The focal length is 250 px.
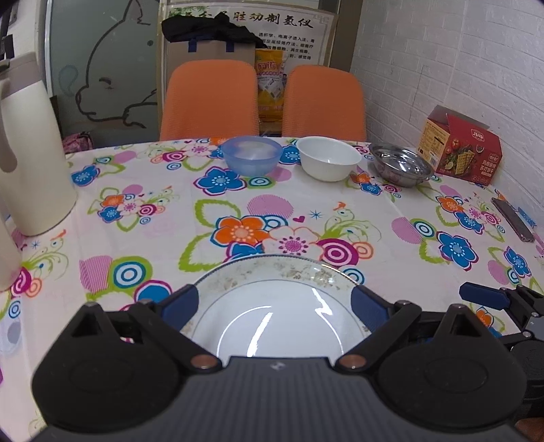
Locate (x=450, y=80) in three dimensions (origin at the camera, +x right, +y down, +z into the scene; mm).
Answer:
(591, -507, 627)

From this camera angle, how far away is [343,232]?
32.5 centimetres

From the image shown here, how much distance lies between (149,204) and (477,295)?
0.414m

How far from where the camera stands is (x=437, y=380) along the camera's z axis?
4.5 centimetres

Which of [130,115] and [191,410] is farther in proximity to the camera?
[130,115]

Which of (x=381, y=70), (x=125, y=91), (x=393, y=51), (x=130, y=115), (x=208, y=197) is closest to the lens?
(x=208, y=197)

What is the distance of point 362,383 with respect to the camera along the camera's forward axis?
0.165 ft

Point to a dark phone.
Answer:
[513,219]

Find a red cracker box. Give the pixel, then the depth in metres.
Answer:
(461, 148), 0.488 metres

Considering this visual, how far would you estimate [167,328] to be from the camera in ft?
0.242

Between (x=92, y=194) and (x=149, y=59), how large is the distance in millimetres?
1174

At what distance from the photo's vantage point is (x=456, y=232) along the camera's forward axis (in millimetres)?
362

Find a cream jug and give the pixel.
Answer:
(31, 160)

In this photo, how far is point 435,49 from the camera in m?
0.641

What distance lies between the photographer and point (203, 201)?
342 millimetres

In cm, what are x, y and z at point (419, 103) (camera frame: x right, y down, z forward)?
(54.8, -48.3, 80.9)

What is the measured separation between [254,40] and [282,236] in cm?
107.6

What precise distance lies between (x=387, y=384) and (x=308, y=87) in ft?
3.363

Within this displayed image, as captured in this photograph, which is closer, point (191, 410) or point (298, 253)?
point (191, 410)

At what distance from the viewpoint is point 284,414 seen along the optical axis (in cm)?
4.2

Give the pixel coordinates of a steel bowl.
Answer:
(401, 163)

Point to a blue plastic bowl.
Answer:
[252, 156]

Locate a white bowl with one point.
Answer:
[328, 158]
